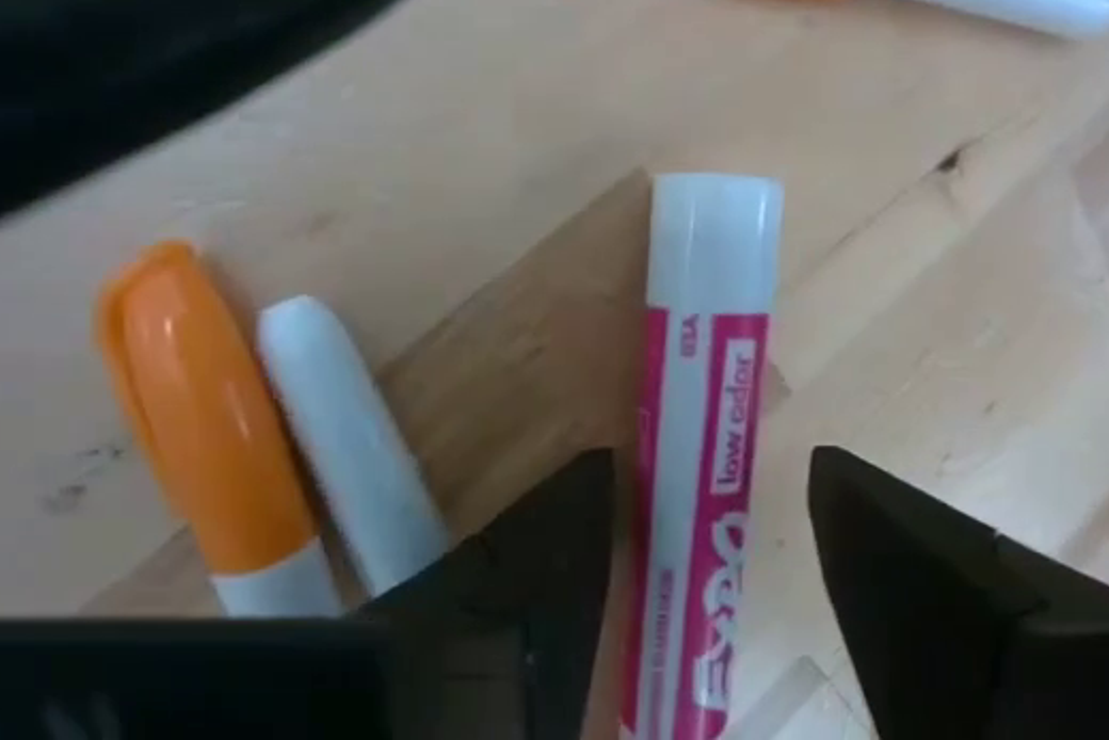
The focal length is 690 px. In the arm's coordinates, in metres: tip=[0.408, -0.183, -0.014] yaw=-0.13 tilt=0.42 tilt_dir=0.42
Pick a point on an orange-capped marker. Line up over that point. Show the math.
Orange-capped marker: at (190, 399)
Going straight down, the gripper lands at: (717, 483)
Error right in the image: about -0.067 m
Error up in the image: about 0.020 m
Image right, in the arm's axes = (cos(yaw), sin(yaw)) = (cos(-0.13), sin(-0.13)) = (0.992, -0.130)
Image up, in the arm's axes = (-sin(yaw), cos(yaw)) = (0.130, 0.992)
Move = error right * image right + error up * image up = -0.067 * (0.992, -0.130) + 0.020 * (0.130, 0.992) = (-0.064, 0.029) m
New position = tip + move = (0.408, -0.183) + (-0.064, 0.029) = (0.344, -0.154) m
Length of the move = sqrt((-0.064)^2 + 0.029^2) = 0.070 m
Already lined up (within 0.02 m)? 0.070 >= 0.02, so no
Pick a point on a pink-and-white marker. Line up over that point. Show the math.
Pink-and-white marker: at (700, 357)
Going straight down, the gripper lands at: (717, 483)
Error right in the image: about -0.012 m
Error up in the image: about 0.023 m
Image right, in the arm's axes = (cos(yaw), sin(yaw)) = (cos(-0.13), sin(-0.13)) = (0.992, -0.130)
Image up, in the arm's axes = (-sin(yaw), cos(yaw)) = (0.130, 0.992)
Move = error right * image right + error up * image up = -0.012 * (0.992, -0.130) + 0.023 * (0.130, 0.992) = (-0.009, 0.024) m
New position = tip + move = (0.408, -0.183) + (-0.009, 0.024) = (0.399, -0.159) m
Length of the move = sqrt((-0.009)^2 + 0.024^2) = 0.026 m
Already lined up (within 0.02 m)? 0.026 >= 0.02, so no
